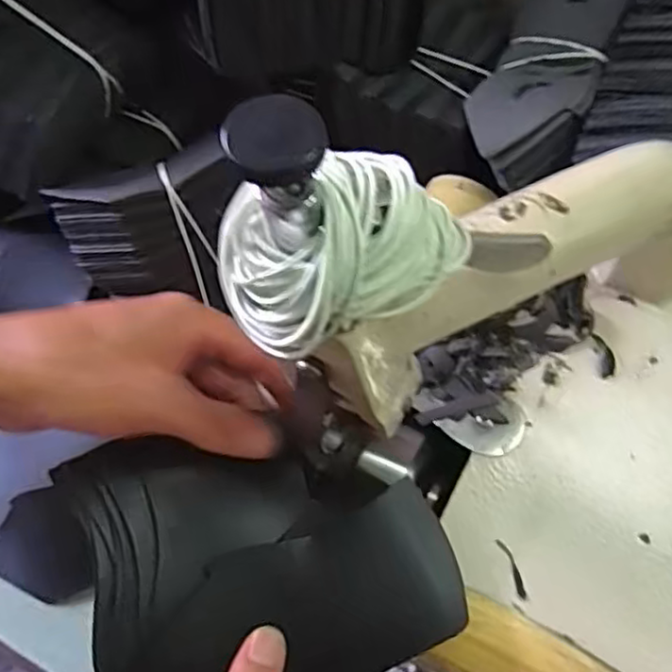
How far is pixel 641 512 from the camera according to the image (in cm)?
31.2

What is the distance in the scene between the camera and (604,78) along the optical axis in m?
0.363

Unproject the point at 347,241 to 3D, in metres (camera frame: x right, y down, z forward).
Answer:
(0.005, -0.025, 0.186)

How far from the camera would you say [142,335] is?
30.6 centimetres

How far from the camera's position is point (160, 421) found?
11.67 inches

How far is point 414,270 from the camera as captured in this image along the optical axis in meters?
0.197

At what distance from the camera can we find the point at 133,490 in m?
0.331

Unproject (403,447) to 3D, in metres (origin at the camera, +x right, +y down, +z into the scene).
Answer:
(0.038, 0.060, 0.352)

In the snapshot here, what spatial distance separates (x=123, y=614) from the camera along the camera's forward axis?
1.024ft

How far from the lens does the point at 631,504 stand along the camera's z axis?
1.032 ft

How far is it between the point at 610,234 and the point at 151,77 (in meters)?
0.390

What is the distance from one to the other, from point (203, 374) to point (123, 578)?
0.327 ft

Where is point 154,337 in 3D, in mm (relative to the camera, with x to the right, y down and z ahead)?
(-75, 2, 308)

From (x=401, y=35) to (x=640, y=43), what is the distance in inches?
6.00

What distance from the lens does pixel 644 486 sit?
0.317 m
